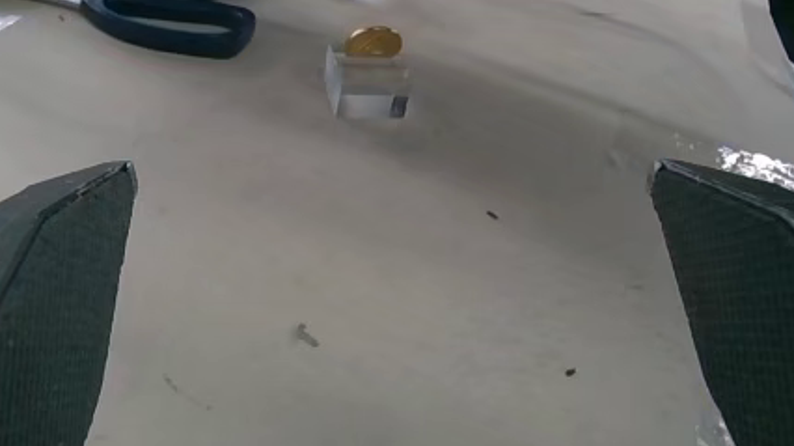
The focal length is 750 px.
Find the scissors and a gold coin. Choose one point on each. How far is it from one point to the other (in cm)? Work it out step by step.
Scissors: at (122, 15), depth ≈ 32.7 cm
Gold coin: at (369, 40), depth ≈ 28.8 cm
Difference in the image plane ≈ 10.8 cm
Depth difference = 32.7 - 28.8 = 3.9 cm
Distance = √(difference in the image plane² + depth difference²) = √(10.8² + 3.9²) = 11.5 cm
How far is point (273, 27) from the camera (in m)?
0.339
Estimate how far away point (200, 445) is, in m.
0.166
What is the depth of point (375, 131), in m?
0.282
